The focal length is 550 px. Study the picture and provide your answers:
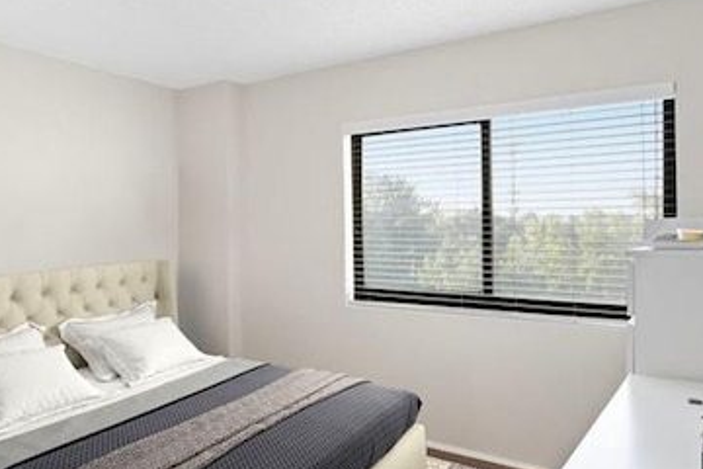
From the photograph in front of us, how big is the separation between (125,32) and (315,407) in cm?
224

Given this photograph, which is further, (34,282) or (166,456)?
(34,282)

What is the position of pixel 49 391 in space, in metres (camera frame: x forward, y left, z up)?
(2.40, 1.43, -0.75)

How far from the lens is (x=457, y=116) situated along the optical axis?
3.45m

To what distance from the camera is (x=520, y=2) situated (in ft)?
9.47

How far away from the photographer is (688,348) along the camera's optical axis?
2211 millimetres

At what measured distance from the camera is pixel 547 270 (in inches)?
131

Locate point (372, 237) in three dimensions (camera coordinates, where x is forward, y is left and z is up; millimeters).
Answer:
(3841, -114, -21)

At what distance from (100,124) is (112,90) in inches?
10.5

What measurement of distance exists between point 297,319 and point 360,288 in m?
0.52

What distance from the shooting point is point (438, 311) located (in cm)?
356

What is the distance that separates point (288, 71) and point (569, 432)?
111 inches

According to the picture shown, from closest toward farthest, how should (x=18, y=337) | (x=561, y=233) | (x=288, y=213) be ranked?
(x=18, y=337)
(x=561, y=233)
(x=288, y=213)

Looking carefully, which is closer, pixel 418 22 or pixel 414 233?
pixel 418 22

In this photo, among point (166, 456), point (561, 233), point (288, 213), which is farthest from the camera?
point (288, 213)

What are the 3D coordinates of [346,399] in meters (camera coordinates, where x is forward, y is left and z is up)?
(2.72, 0.04, -0.81)

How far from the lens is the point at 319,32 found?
3101mm

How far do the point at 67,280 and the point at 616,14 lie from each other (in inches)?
134

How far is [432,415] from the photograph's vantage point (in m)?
3.56

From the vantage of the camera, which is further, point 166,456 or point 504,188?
point 504,188

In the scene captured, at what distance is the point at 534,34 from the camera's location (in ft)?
10.7

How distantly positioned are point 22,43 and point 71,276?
142cm

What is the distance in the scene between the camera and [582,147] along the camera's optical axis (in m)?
3.24
